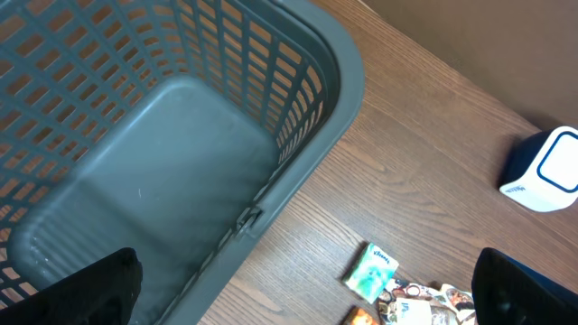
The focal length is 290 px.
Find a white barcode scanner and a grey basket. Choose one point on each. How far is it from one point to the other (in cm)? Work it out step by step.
White barcode scanner: pixel (540, 172), depth ≈ 46.5 cm
Grey basket: pixel (187, 97), depth ≈ 48.9 cm
Gap in the image plane ≈ 58.6 cm
Depth gap = 48.9 - 46.5 = 2.4 cm
Distance = √(gap in the image plane² + depth gap²) = √(58.6² + 2.4²) = 58.6 cm
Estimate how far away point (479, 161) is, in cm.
53.4
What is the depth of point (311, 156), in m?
0.192
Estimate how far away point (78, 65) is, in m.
0.320
